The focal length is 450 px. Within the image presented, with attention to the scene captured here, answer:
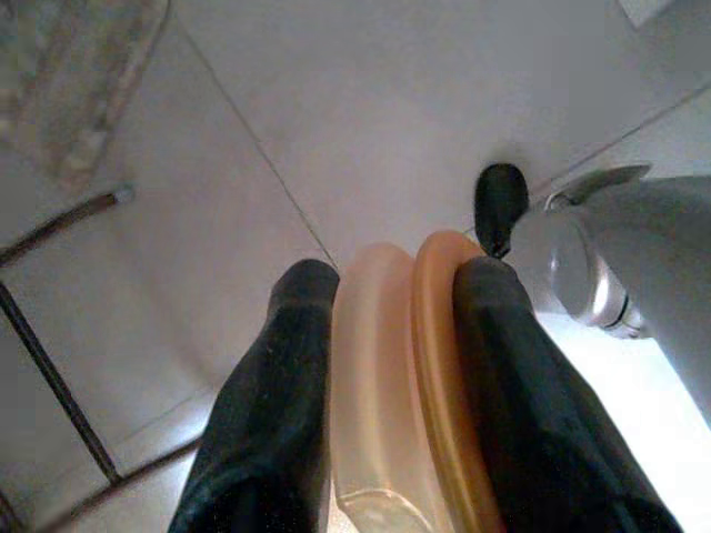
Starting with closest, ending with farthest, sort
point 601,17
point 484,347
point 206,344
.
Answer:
point 484,347, point 601,17, point 206,344

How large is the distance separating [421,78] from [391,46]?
0.192ft

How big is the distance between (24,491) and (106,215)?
1.859 ft

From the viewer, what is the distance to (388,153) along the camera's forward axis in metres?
0.612

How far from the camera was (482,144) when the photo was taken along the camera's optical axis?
589mm

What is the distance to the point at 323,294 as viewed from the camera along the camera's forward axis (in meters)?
0.085

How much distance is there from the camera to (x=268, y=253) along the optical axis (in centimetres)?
66.6

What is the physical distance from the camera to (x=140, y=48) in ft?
2.176

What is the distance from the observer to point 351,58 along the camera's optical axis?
0.604 m

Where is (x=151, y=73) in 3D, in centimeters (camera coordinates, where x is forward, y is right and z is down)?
(66.3, -30.5, -28.4)

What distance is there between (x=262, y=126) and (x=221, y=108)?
68mm

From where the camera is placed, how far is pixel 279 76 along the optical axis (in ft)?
2.054

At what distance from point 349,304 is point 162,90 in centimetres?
69.6

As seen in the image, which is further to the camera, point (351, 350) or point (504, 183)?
point (504, 183)

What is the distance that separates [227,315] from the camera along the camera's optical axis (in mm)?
693

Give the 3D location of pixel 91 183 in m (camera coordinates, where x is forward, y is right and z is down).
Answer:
(0.707, -0.419, -0.130)

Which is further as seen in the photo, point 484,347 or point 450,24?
point 450,24

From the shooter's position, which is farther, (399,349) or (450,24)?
(450,24)

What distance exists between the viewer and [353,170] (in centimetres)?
62.4

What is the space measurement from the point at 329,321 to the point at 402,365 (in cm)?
1.5

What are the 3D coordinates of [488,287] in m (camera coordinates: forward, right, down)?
(0.080, 0.023, 0.004)

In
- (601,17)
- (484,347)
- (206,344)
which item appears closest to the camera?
(484,347)

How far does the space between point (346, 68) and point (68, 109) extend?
433 millimetres
